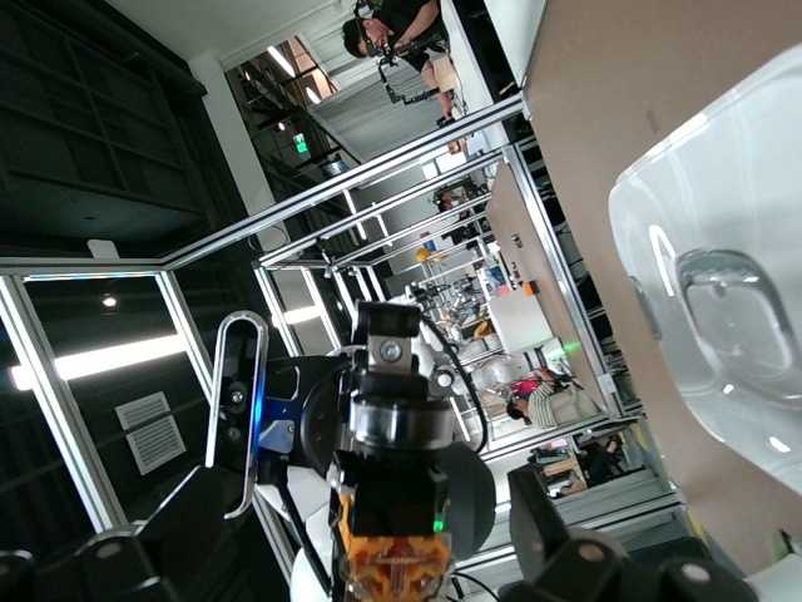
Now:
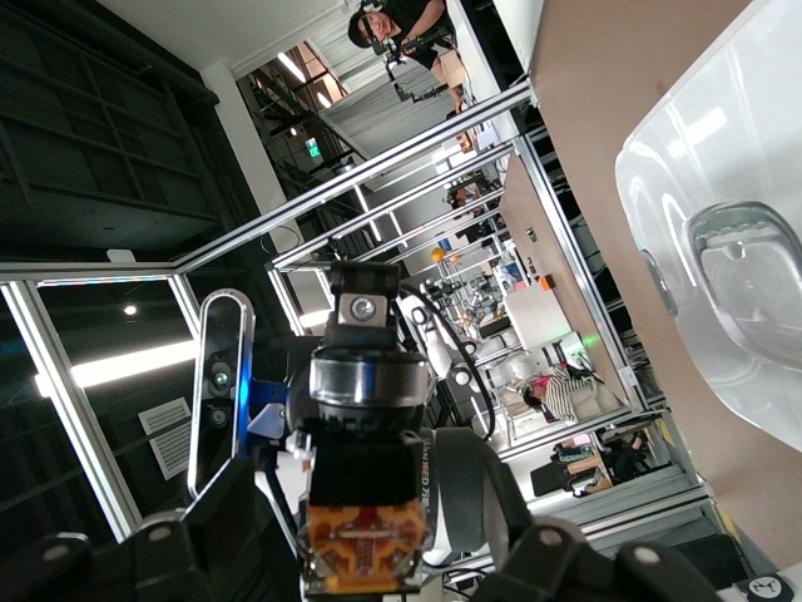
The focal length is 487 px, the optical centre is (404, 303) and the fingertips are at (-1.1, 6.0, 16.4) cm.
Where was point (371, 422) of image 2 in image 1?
[405, 462]
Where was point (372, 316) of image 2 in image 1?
[399, 358]
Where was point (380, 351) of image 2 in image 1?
[412, 399]
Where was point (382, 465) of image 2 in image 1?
[413, 500]
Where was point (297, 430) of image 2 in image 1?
[334, 465]
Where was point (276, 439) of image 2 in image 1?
[285, 454]
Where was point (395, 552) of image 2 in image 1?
[423, 576]
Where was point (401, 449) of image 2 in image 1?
[431, 486]
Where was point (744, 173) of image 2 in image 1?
[734, 225]
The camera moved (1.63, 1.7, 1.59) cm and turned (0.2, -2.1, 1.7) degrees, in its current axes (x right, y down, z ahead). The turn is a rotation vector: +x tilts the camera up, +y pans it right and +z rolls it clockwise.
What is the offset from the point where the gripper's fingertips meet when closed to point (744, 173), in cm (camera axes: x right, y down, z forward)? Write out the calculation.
Match in image 1: (734, 225)
Lens distortion: small
Corrected for the turn = (734, 225) rotated by (-0.2, 2.1, -1.7) degrees = (758, 214)
Parallax in y = 214 - 173 = 41 px
Pixels from centre = 214 - 303 = -89 px
Depth = (focal length * move down - pixels from centre * move ahead) / parallax = (487 * 1.7 - (-89) * 1.59) / 41 = (827.9 - (-141.51)) / 41 = 969.41 / 41 = 23.6 cm
Right of the camera ≈ 16.7 cm
Down from the camera ≈ -6.4 cm
From the fingertips = (right, down, depth) - fingertips = (16.7, -6.4, 23.6) - (-1.1, 6.0, 16.4) = (17.8, -12.4, 7.2) cm
Would closing now pinch that exact spot? no
